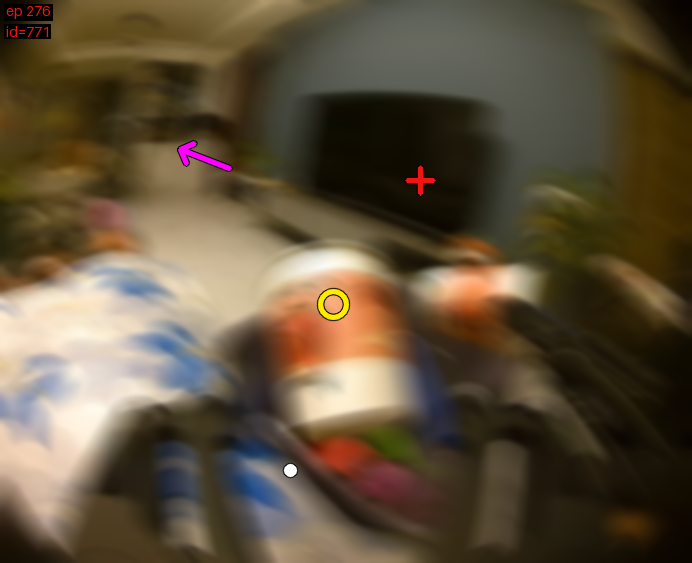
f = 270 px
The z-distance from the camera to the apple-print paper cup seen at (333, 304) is 9.6 cm.
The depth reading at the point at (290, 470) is 15.9 cm.
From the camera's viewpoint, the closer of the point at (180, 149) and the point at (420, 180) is the point at (420, 180).
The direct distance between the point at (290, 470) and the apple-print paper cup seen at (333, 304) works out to 15.7 cm.
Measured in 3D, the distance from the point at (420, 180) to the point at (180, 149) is 431.0 cm.
